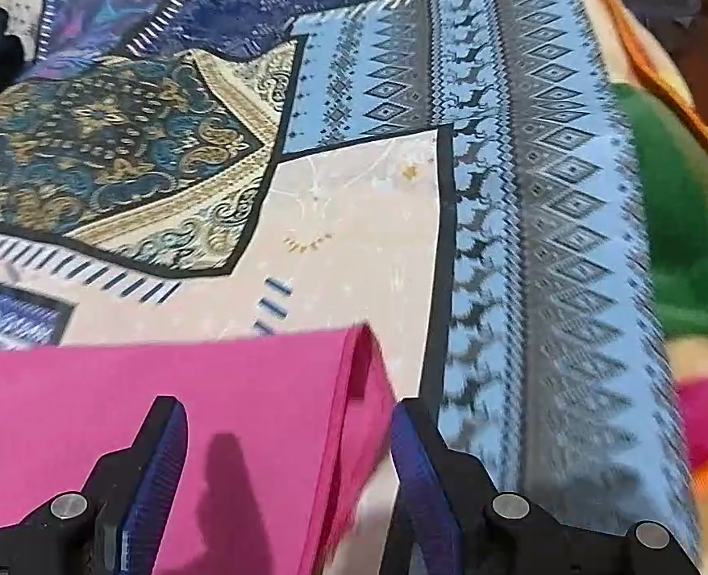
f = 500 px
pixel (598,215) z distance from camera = 18.4 cm
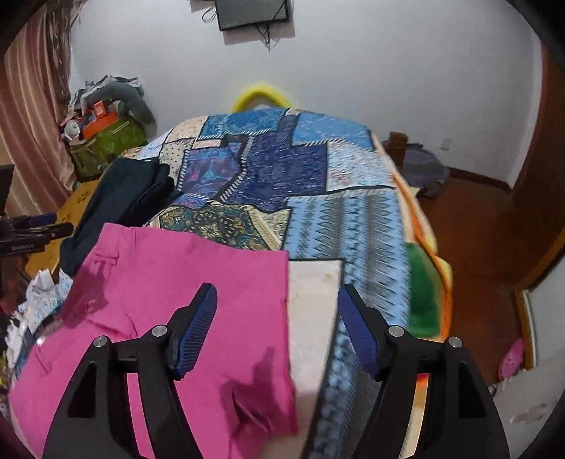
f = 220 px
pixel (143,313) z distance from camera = 22.0 cm
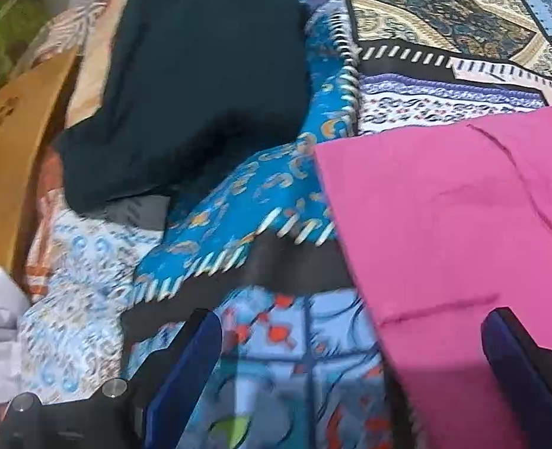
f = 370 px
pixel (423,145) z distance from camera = 17.8 cm
